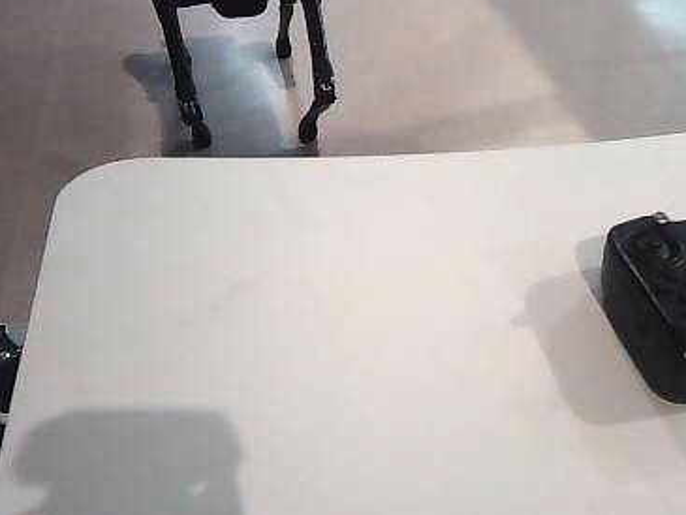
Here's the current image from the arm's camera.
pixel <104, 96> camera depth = 216.1 cm
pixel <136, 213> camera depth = 53.8 cm
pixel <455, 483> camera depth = 37.2 cm
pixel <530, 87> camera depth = 213.7 cm
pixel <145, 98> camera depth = 214.6 cm
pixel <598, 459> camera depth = 37.8 cm
